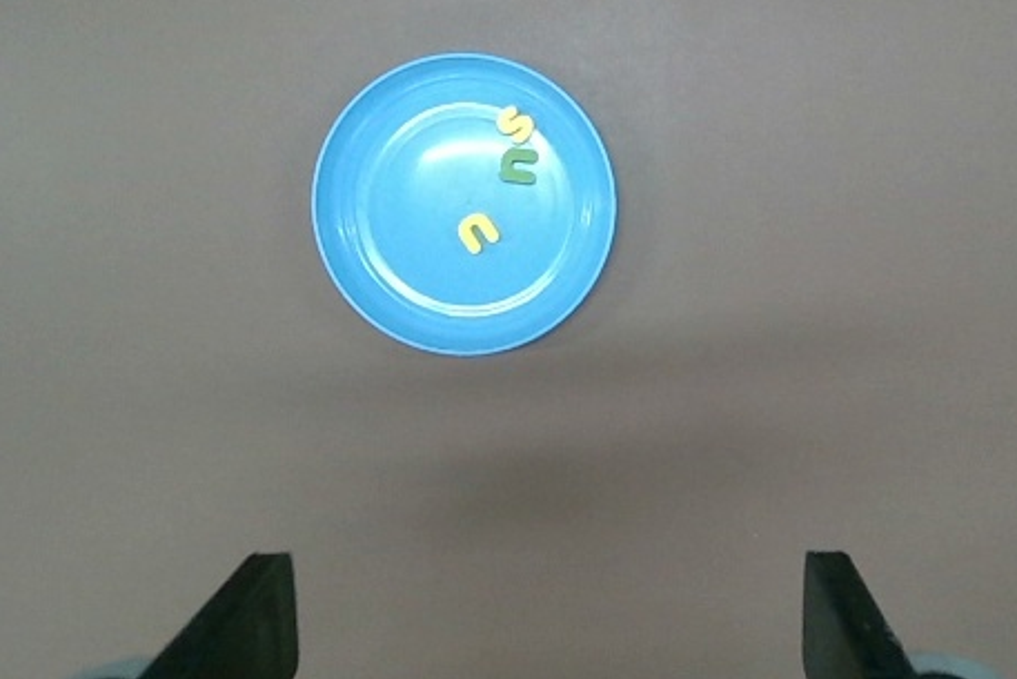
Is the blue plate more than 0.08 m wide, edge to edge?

Yes.

